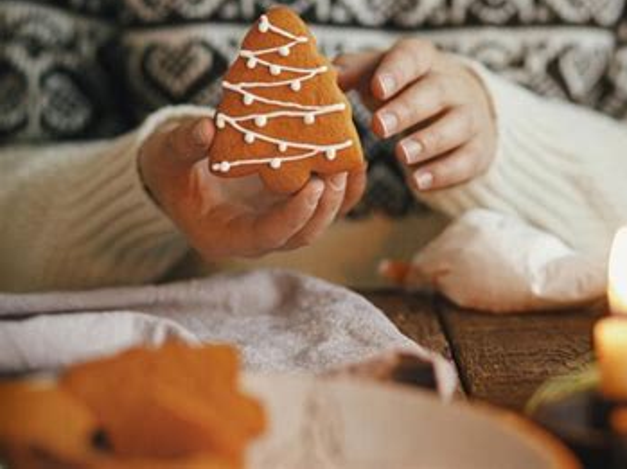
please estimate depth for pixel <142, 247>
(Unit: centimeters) ~115.0cm
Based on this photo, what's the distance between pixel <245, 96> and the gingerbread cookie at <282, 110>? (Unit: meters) ~0.022m
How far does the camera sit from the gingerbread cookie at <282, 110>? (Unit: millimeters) ~949mm
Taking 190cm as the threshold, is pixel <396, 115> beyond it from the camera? No
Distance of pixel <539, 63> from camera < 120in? Yes
